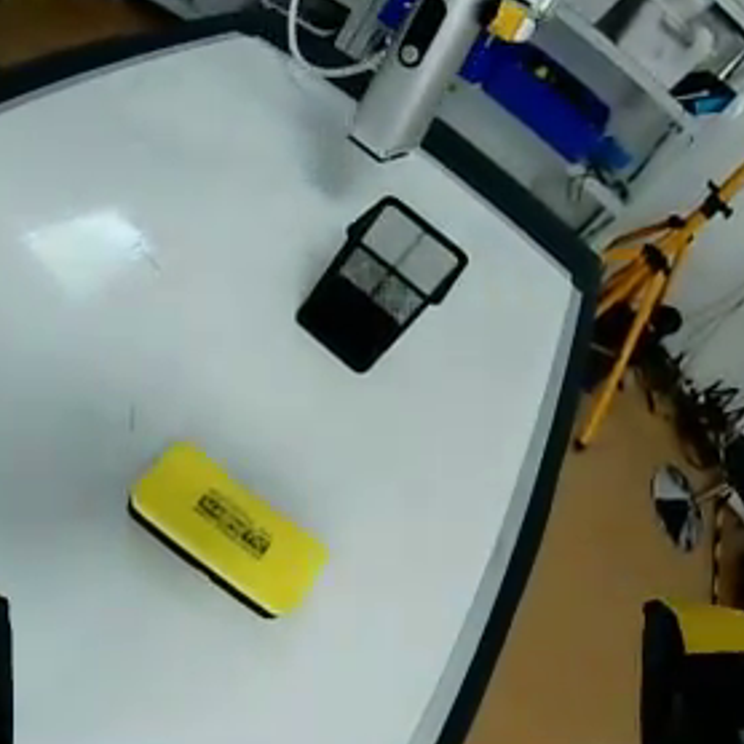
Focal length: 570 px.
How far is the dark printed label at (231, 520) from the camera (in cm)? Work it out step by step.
Real size ≈ 4.4 cm
Endpoints: (205, 496), (264, 550)
Size in the image = √((264 - 205)² + (550 - 496)²) = 80 px
Distance from the camera = focal length × real size / size in the image = 570 × 4.4 / 80 = 31.4 cm
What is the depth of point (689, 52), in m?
1.28
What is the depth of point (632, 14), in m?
1.33
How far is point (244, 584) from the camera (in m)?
0.28
